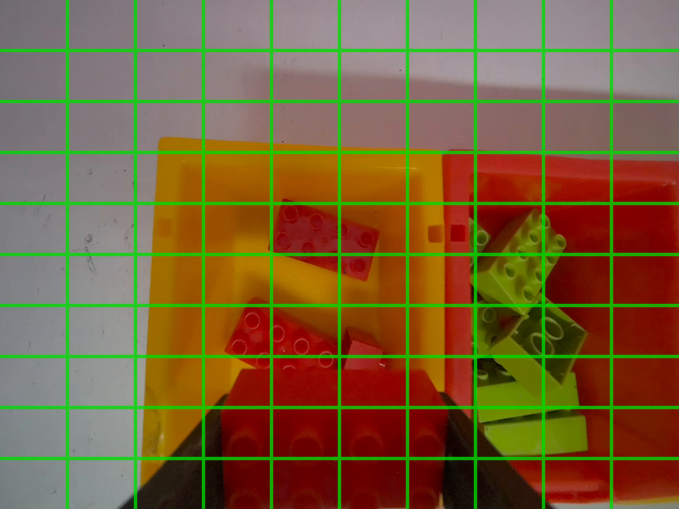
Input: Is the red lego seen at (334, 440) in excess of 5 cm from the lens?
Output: Yes
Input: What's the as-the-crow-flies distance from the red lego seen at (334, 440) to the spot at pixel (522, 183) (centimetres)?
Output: It's about 13.5 cm.
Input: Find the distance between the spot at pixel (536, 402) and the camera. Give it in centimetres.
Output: The spot at pixel (536, 402) sits about 17.1 cm away.
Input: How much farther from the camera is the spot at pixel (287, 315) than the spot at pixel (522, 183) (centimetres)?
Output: The spot at pixel (287, 315) is farther by 4.1 cm.
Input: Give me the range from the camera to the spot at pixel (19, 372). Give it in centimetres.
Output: Around 17.7 cm.
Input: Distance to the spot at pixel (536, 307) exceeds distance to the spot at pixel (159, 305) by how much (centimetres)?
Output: by 6.5 cm
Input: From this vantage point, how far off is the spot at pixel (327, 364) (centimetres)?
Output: The spot at pixel (327, 364) sits about 17.1 cm away.
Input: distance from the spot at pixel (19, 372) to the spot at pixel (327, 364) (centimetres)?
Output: They're about 19.6 cm apart.
